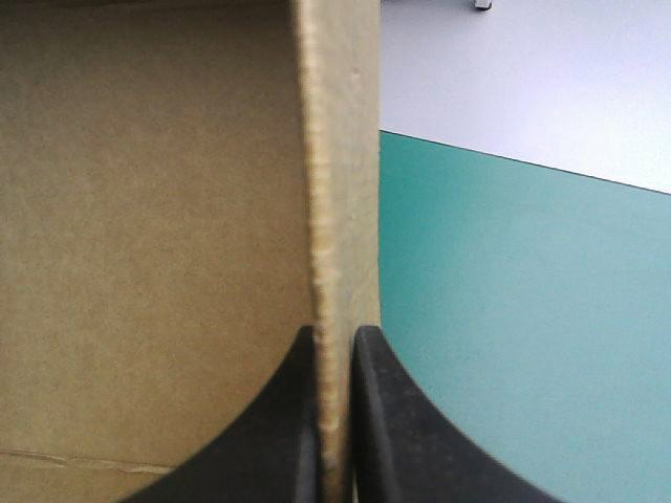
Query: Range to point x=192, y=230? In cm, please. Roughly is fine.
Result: About 20 cm from the camera.
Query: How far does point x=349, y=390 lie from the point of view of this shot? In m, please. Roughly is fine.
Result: Around 0.10 m.
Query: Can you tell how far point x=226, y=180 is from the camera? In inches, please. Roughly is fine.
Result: 8 in.
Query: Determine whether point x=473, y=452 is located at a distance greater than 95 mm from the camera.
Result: Nope.
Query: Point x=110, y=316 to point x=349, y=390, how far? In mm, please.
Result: Just about 151 mm.
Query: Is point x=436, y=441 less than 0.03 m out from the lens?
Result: Nope.
